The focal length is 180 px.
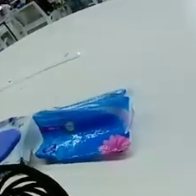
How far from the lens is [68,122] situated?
0.785ft

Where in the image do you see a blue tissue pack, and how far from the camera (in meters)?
[86, 128], 0.235 meters

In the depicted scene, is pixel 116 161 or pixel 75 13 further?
pixel 75 13

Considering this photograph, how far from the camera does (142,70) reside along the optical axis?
309 millimetres

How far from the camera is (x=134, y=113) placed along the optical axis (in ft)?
0.80

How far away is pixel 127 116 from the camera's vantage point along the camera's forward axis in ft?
0.71

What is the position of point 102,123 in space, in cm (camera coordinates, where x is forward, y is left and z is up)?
(22.9, -0.6, -3.3)

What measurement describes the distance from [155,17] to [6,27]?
3.64 metres

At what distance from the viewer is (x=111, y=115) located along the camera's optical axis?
0.739 feet

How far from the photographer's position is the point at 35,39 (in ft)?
2.69

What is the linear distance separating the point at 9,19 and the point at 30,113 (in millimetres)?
3635

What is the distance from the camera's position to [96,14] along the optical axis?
2.377 ft

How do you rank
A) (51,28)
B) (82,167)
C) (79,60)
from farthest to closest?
(51,28)
(79,60)
(82,167)

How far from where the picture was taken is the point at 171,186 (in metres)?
0.15

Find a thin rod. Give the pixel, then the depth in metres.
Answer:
[38,70], 0.488 metres

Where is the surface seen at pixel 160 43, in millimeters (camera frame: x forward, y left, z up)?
(359, -132, 119)

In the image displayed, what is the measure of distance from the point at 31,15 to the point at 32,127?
2.62m

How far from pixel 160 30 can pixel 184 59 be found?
0.15m

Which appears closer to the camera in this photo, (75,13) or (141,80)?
(141,80)
